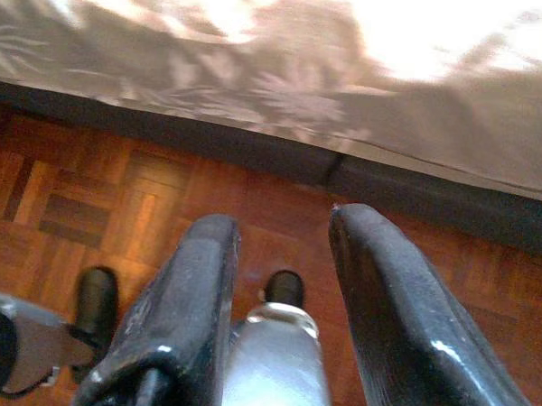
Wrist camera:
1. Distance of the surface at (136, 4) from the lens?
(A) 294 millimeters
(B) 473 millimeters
A
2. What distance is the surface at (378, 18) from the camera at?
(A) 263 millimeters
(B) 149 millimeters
A
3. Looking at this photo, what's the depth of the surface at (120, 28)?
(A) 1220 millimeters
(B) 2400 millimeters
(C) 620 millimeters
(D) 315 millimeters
D
